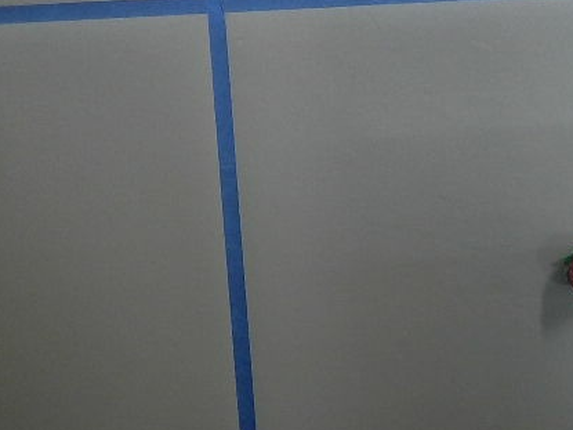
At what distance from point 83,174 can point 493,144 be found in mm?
238

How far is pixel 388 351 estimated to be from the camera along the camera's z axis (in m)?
0.383

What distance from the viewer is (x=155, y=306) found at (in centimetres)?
37.8

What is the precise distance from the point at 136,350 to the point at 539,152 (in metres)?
0.263

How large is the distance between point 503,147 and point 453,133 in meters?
0.031

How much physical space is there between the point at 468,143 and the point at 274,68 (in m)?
0.122

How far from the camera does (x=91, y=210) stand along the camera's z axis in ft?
1.222

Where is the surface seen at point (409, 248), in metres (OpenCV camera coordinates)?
(0.073, 0.020, 0.378)

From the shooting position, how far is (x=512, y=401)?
38.7 cm

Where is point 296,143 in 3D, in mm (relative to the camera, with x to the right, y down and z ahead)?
(6, -42, 371)

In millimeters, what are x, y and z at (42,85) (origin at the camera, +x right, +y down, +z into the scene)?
(-137, -73, 366)

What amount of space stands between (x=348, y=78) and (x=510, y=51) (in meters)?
0.097

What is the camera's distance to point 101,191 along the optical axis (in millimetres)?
372

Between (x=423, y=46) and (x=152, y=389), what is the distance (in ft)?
0.832

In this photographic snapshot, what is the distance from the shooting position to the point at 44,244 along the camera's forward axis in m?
0.374

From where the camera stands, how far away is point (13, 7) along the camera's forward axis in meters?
0.362

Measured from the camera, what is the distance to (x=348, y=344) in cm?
38.2

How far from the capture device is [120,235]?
1.227 ft
